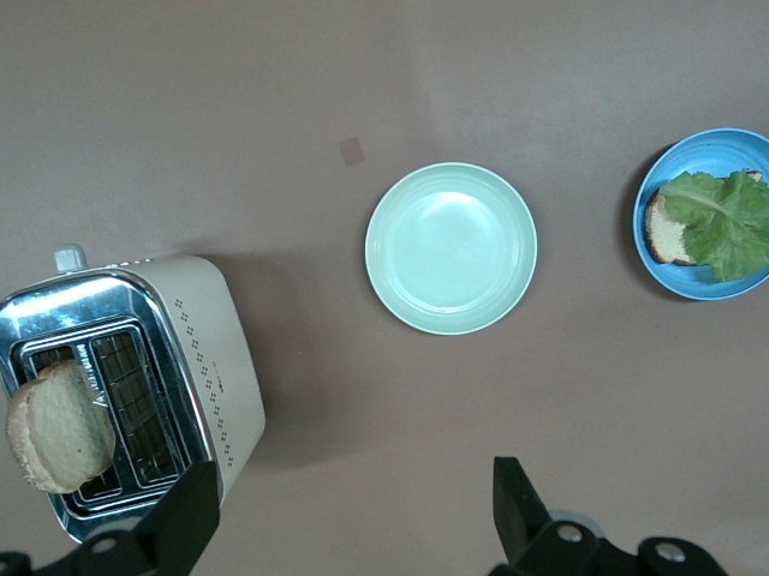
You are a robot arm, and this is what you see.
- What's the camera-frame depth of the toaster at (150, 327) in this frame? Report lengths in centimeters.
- 38.5 cm
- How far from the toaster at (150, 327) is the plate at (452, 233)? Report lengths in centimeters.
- 33.4 cm
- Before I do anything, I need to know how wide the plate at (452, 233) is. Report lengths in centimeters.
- 20.0 cm
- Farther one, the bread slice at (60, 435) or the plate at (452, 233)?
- the plate
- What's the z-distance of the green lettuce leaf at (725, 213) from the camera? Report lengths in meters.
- 0.522 m
